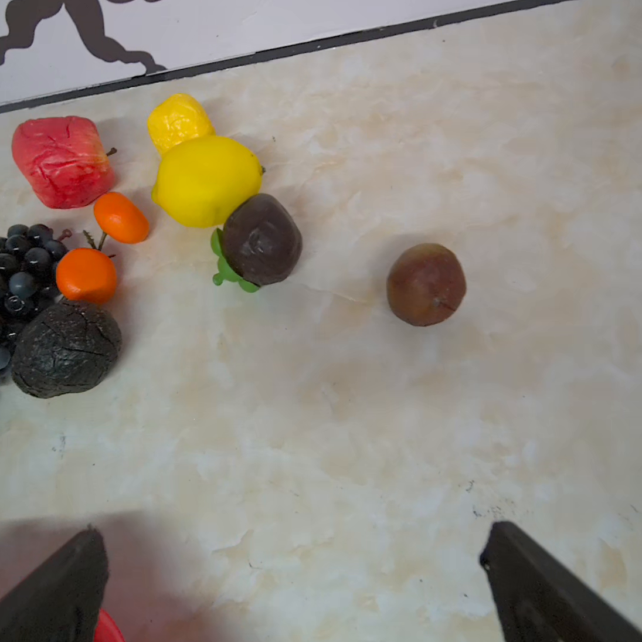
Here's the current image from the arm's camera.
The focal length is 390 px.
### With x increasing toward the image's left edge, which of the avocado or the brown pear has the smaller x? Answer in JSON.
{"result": "the brown pear"}

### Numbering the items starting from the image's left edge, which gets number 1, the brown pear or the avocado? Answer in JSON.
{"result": "the avocado"}

